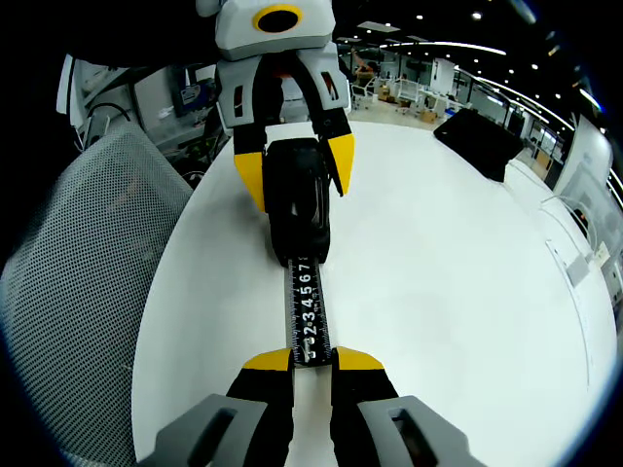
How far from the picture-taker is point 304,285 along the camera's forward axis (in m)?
0.144

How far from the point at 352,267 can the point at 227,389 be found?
0.452 ft

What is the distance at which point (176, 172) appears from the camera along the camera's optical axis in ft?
0.834

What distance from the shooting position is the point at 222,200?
242 millimetres

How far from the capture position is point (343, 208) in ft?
0.732

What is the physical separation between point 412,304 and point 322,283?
0.244ft

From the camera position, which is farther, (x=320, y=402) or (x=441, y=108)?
(x=441, y=108)

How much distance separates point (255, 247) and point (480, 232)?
25.9cm

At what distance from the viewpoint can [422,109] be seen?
3069mm

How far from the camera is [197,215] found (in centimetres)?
22.5

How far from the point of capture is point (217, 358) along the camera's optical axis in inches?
4.77

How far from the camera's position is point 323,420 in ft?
0.307

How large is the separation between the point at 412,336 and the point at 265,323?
0.108m

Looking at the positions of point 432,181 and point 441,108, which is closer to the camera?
point 432,181

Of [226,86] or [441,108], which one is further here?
[441,108]

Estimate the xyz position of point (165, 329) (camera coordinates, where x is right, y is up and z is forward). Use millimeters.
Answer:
(-125, -70, 132)

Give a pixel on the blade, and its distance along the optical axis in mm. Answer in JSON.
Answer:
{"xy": [305, 311], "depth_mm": 132}

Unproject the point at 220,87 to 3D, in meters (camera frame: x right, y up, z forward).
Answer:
(-0.070, 0.120, 0.108)
